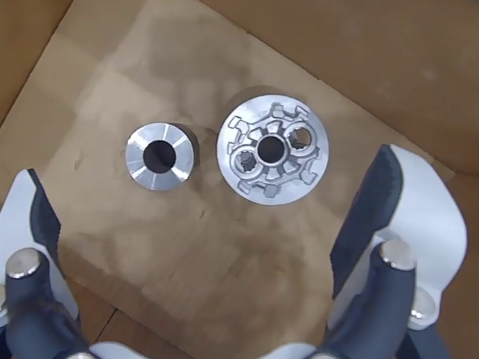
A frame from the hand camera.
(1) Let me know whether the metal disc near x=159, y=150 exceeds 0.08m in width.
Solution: No.
